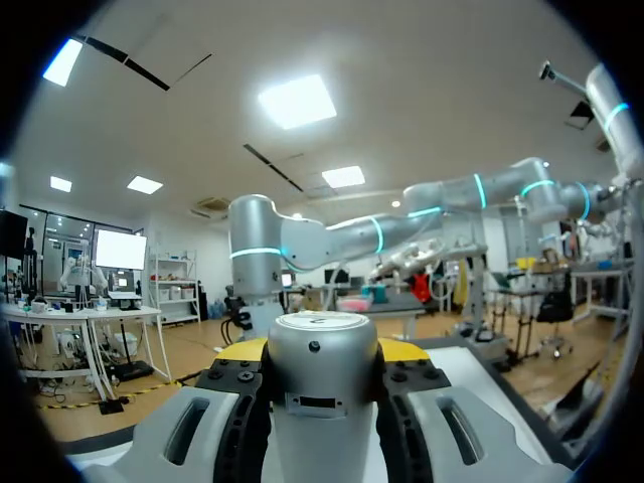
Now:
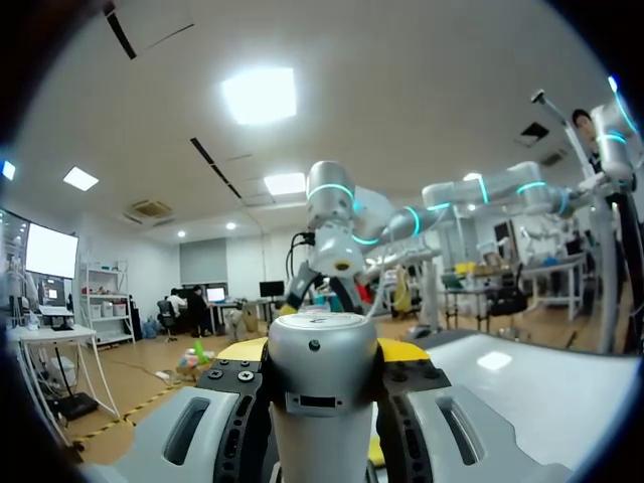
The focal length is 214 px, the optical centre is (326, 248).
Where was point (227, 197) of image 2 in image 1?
[289, 191]
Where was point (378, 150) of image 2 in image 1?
[428, 140]
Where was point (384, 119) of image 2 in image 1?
[426, 109]
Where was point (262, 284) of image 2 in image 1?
[327, 271]
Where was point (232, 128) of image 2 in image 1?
[281, 132]
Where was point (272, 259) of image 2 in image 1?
hidden
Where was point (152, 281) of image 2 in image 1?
[221, 267]
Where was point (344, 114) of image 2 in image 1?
[384, 108]
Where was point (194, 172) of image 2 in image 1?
[254, 172]
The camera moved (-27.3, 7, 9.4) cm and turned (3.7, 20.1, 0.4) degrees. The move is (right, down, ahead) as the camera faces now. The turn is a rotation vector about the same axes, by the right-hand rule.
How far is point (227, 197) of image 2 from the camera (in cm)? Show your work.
Match in image 1: (289, 191)
Lens distortion: too large to triangulate
Depth ~ 334.5 cm
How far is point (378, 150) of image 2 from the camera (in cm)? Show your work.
Match in image 1: (428, 140)
Lens distortion: too large to triangulate
Depth ~ 261.4 cm
